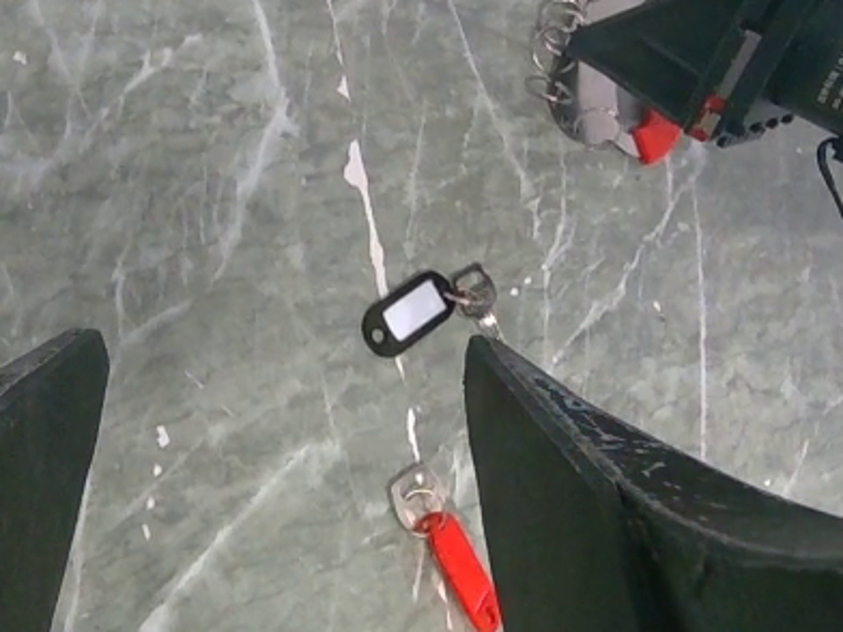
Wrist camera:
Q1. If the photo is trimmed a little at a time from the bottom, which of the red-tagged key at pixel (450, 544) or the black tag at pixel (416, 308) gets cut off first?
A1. The red-tagged key.

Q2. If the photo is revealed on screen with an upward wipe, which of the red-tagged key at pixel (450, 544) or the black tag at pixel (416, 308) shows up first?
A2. The red-tagged key.

